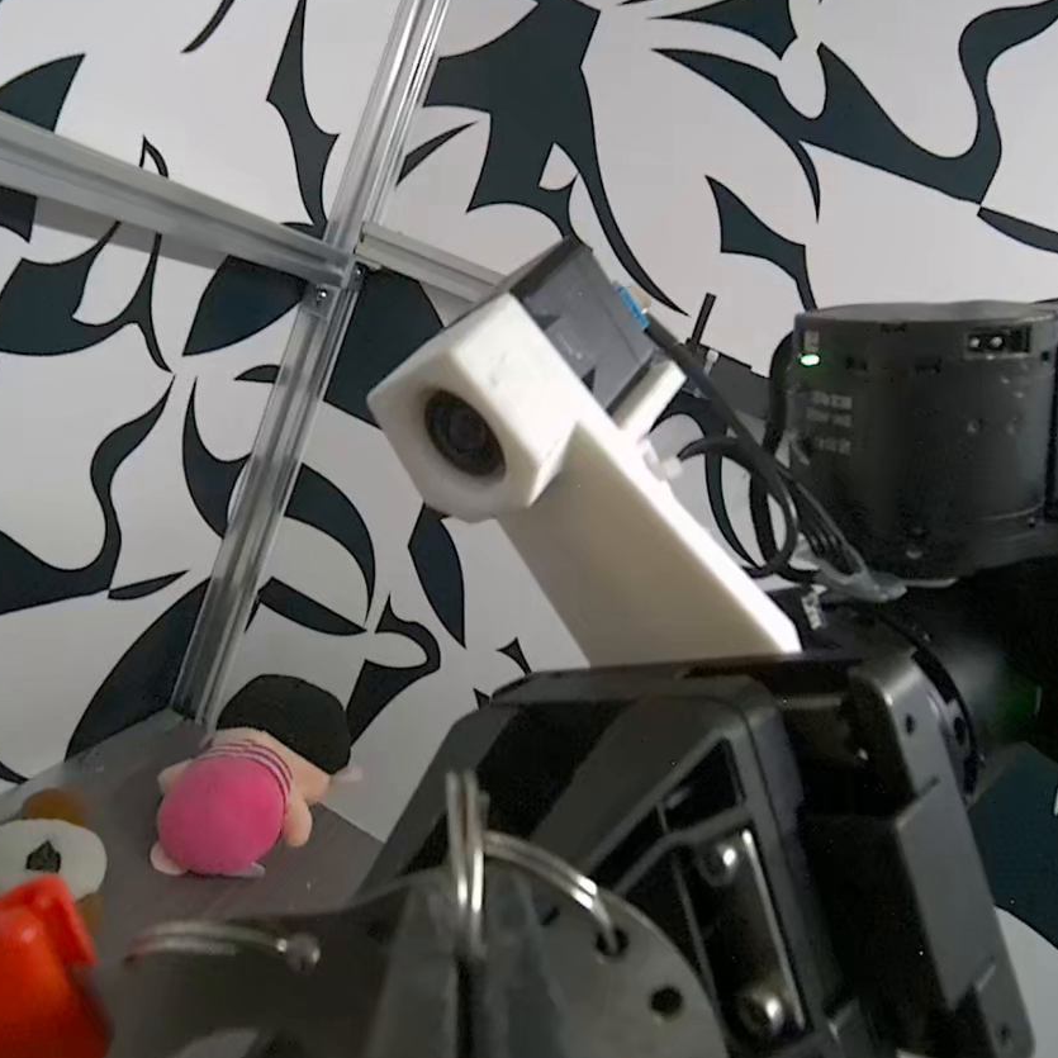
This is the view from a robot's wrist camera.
The pink plush toy at x=246, y=787 — depth? Measure in centimetres.
=> 61.4 centimetres.
Compared to 20 centimetres, is the pink plush toy at x=246, y=787 wider?
=> No.
